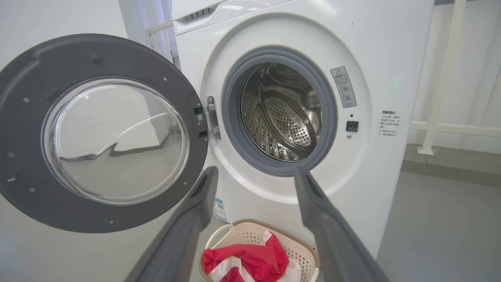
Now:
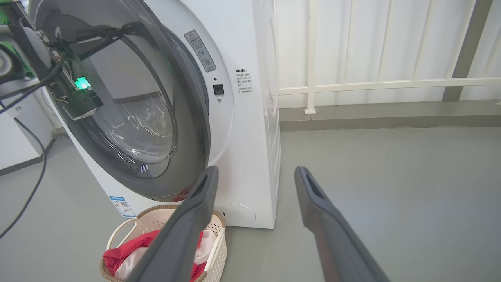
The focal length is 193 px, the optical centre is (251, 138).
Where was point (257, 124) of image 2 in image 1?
[391, 171]
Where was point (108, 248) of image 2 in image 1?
[207, 247]
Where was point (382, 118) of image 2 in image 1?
out of view
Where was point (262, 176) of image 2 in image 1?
[377, 227]
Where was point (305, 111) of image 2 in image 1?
[419, 150]
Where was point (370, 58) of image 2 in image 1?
out of view
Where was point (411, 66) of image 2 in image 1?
out of view
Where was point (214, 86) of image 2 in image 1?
[348, 122]
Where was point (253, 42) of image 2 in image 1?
[414, 86]
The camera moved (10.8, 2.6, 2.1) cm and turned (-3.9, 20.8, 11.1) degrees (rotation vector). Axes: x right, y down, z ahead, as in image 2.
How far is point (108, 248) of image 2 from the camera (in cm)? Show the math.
In image 1: (207, 247)
Lens distortion: too large to triangulate
Estimated depth ≈ 43.3 cm
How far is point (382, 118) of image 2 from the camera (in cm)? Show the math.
In image 1: out of view, so can't triangulate
Estimated depth ≈ 98.3 cm
